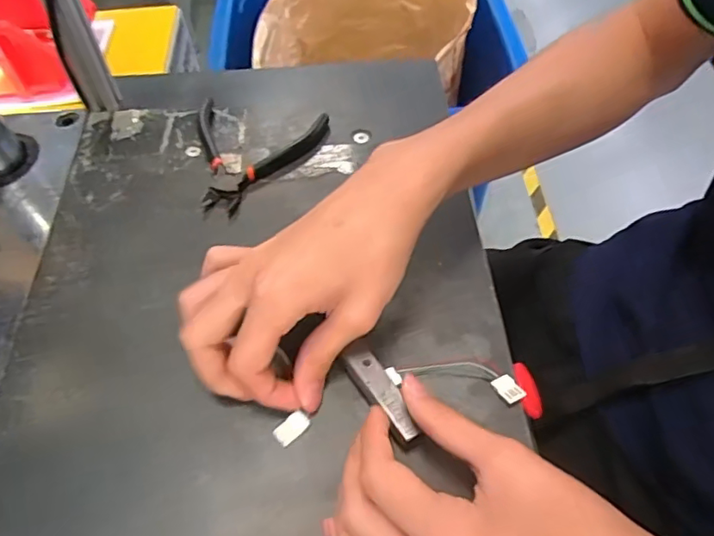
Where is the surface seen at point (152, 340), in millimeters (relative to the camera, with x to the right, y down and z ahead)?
(-123, 44, 332)

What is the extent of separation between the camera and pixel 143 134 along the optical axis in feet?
1.48

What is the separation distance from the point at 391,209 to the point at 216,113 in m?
0.25

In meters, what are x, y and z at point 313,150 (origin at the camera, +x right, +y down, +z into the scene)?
(-0.034, -0.091, 0.434)

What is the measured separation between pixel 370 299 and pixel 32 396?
202 millimetres

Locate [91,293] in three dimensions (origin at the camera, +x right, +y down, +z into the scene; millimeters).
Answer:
(-170, 17, 356)

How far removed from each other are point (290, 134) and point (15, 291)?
9.05 inches

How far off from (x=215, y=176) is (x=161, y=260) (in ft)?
0.27

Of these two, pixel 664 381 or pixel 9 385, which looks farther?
pixel 664 381

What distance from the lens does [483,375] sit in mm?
317

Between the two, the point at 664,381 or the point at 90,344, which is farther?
the point at 664,381

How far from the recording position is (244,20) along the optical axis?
3.327 ft

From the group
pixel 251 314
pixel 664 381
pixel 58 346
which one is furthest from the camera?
pixel 664 381

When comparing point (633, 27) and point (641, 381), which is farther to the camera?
point (641, 381)

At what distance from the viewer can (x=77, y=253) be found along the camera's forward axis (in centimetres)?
37.8

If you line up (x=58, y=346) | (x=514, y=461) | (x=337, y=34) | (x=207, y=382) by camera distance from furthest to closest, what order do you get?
1. (x=337, y=34)
2. (x=58, y=346)
3. (x=207, y=382)
4. (x=514, y=461)

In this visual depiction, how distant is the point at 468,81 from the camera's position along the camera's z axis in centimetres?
89.9

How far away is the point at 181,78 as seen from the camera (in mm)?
498

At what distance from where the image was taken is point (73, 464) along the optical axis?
28.3 centimetres

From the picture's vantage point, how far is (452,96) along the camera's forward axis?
2.889ft

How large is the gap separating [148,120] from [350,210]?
10.35 inches

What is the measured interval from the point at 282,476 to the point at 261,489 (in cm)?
1.2

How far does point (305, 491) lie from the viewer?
11.08 inches
